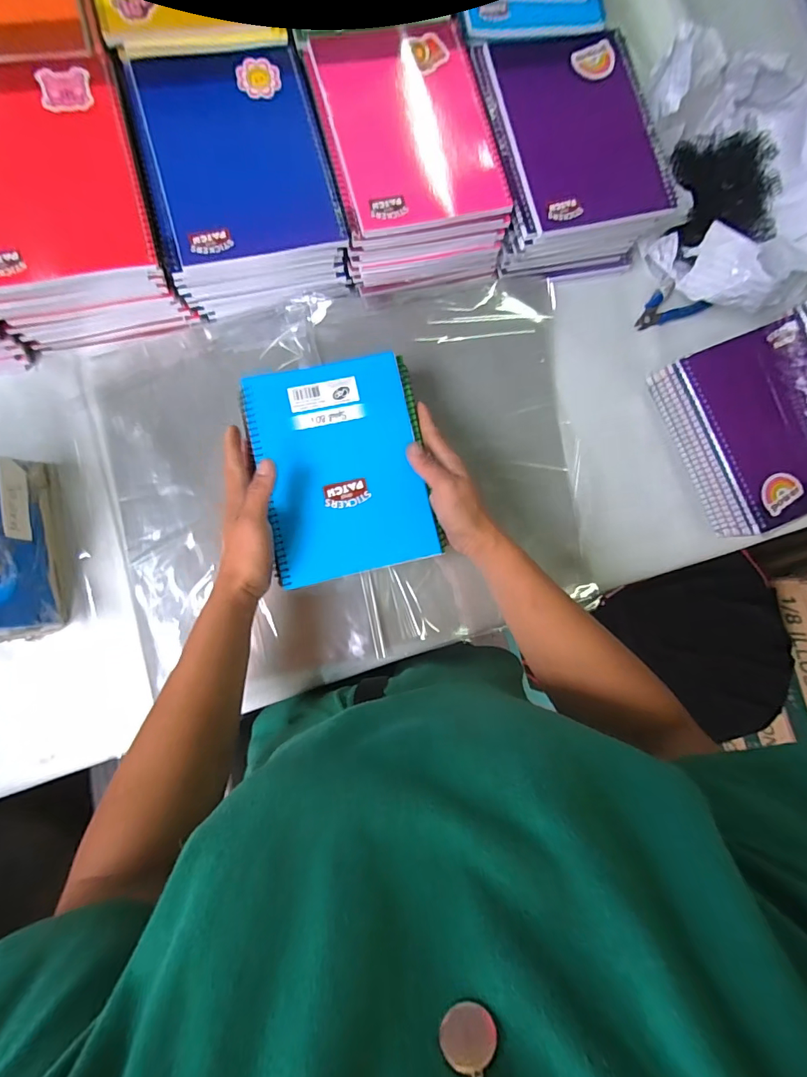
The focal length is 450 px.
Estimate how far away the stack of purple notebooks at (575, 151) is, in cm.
47.8
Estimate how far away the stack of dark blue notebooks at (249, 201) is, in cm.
44.0
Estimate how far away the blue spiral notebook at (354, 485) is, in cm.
42.0
